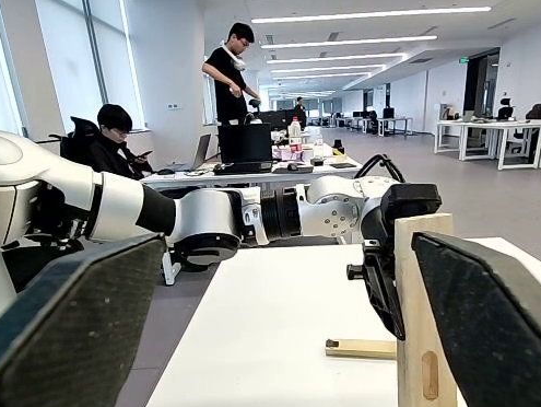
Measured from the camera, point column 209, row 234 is 34.1 cm away.
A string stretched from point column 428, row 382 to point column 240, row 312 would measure 41.5 cm.
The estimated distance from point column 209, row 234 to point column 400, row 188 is 18.9 cm.
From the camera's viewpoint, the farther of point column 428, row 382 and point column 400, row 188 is point column 400, row 188.
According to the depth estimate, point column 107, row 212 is 31.5 cm from the camera.
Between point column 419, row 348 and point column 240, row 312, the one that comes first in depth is point column 419, row 348.
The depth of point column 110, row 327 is 7.1 cm.
